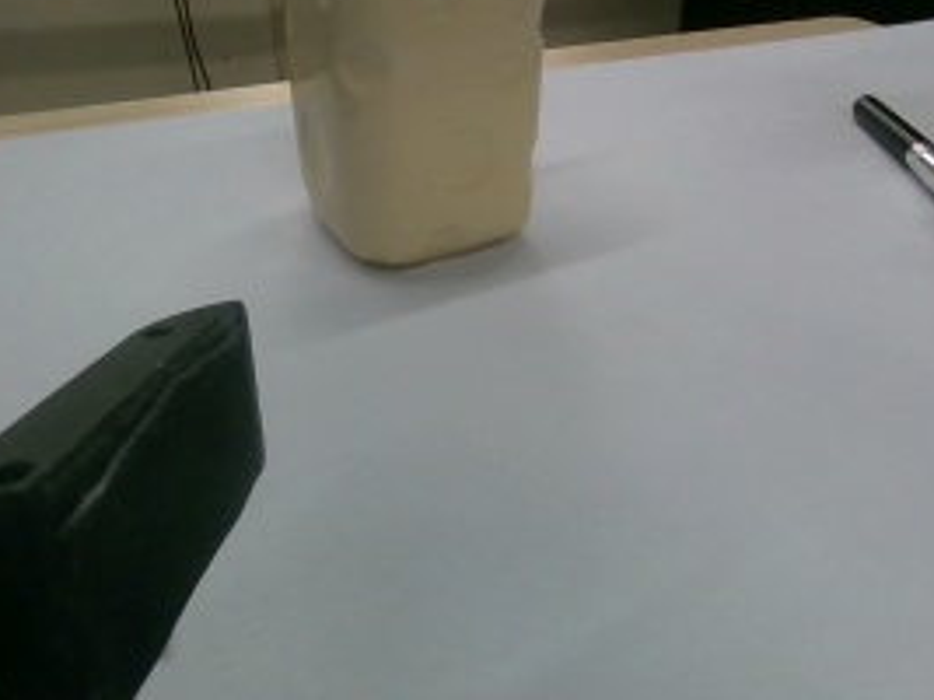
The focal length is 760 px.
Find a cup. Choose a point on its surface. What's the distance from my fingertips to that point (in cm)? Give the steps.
Where the fingertips would meet: at (601, 329), depth ≈ 11.4 cm
Cup: at (414, 47), depth ≈ 25.0 cm
Ahead = object depth − fingertip depth = 25.0 − 11.4 = 13.6 cm
Right of the fingertips ≈ -5.0 cm
Down from the fingertips ≈ -8.4 cm
Total distance = √(ahead² + right² + down²) = √(13.6² + (-5.0)² + (-8.4)²) = 16.7 cm
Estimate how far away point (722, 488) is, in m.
0.22
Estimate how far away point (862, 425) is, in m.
0.24
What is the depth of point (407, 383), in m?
0.25
